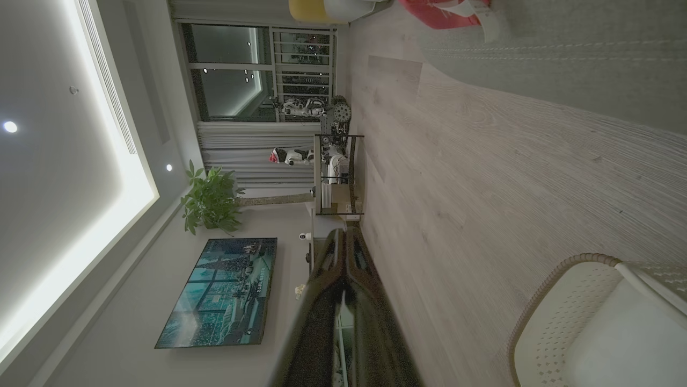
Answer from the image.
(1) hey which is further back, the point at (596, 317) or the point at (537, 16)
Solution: the point at (596, 317)
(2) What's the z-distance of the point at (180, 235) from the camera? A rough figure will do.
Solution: 3.1 m
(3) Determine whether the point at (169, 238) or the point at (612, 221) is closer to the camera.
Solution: the point at (612, 221)
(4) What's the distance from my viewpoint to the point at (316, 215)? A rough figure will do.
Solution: 2.6 m
